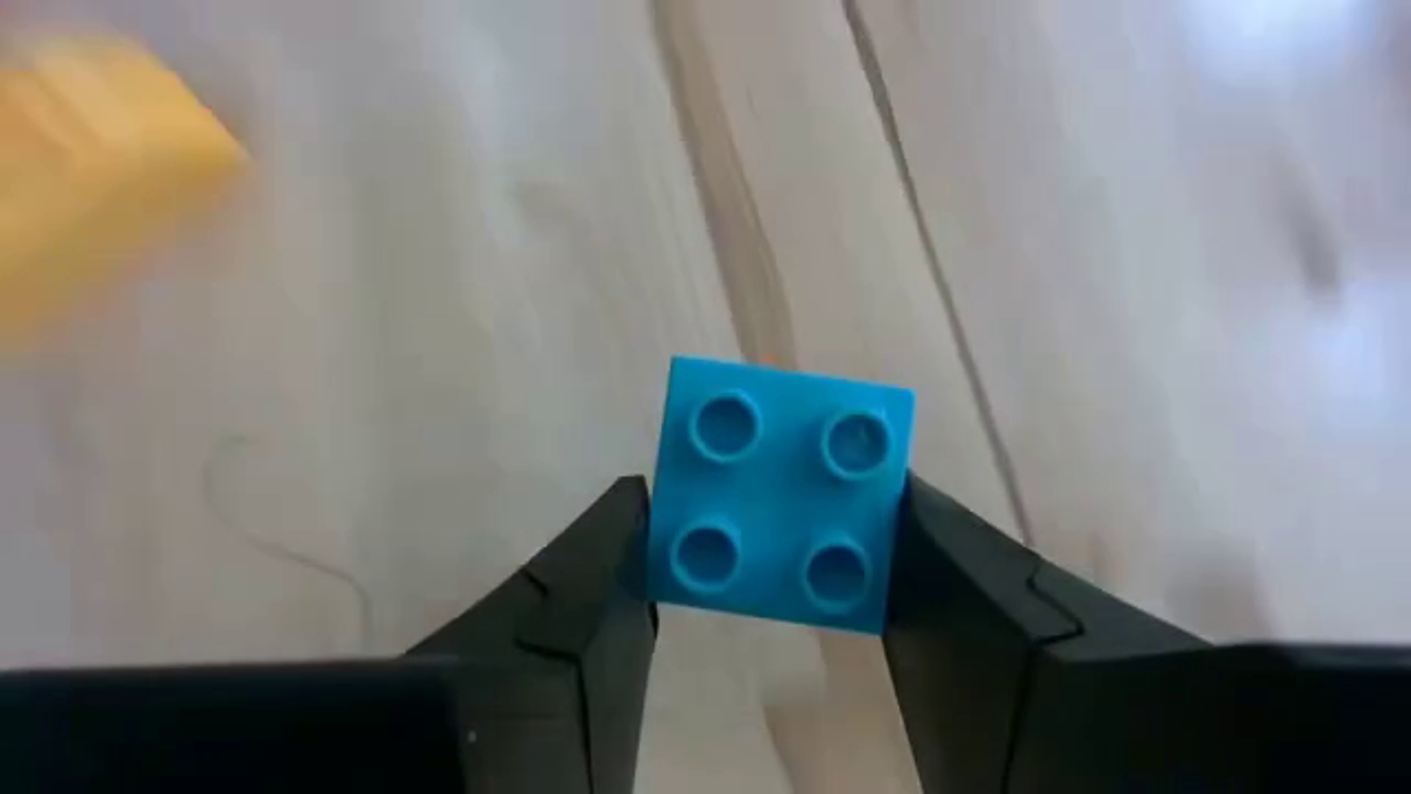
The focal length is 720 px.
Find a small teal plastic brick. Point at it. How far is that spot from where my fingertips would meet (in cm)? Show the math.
Where the fingertips would meet: pixel (770, 515), depth ≈ 10.9 cm
Small teal plastic brick: pixel (785, 442), depth ≈ 9.1 cm
Forward = object depth - fingertip depth = 9.1 - 10.9 = -1.8 cm
Right of the fingertips ≈ 0.0 cm
Down from the fingertips ≈ -1.2 cm
Distance = √(forward² + right² + down²) = √((-1.8)² + 0.0² + (-1.2)²) = 2.2 cm
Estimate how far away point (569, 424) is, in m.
0.14
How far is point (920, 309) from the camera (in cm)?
15.1
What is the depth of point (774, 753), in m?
0.13
